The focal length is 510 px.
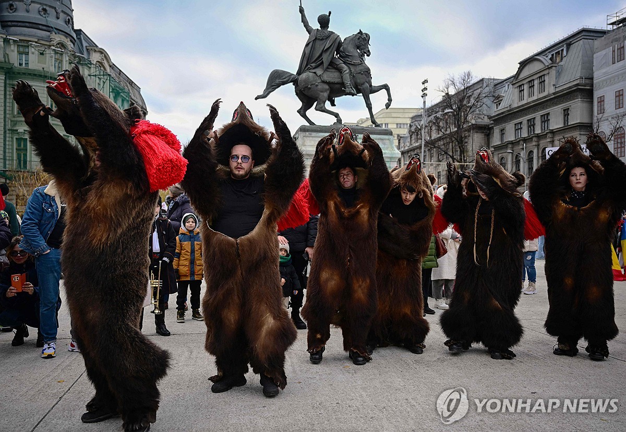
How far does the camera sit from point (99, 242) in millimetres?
3166

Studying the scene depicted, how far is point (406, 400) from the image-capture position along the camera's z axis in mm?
3824

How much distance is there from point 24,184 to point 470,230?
29734 millimetres

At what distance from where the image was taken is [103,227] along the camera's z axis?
3.18m

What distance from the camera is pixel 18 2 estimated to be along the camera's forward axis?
4009 cm

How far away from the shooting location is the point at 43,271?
17.2 feet

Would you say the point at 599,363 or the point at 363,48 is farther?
the point at 363,48

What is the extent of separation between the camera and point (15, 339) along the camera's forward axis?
5.70 meters

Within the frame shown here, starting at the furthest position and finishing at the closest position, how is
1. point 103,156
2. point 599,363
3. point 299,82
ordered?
point 299,82
point 599,363
point 103,156

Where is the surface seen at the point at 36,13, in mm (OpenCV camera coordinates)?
(-21675, -15903, 40031)

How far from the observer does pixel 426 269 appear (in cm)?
830

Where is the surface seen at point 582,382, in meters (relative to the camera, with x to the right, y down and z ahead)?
(2.23, 1.38, 4.23)

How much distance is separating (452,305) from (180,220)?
14.4ft

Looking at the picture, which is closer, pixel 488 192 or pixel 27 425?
pixel 27 425

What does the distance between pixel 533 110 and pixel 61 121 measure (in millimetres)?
51478

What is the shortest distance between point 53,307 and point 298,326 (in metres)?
3.18

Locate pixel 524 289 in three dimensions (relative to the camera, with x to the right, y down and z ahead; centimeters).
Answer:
(422, 147, 1018)

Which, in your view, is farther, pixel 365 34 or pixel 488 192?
pixel 365 34

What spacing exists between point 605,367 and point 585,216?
148 centimetres

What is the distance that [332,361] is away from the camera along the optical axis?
16.7ft

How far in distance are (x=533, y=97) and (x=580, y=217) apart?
48.8 meters

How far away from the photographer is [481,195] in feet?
17.3

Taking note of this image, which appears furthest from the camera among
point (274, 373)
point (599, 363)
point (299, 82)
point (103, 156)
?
point (299, 82)
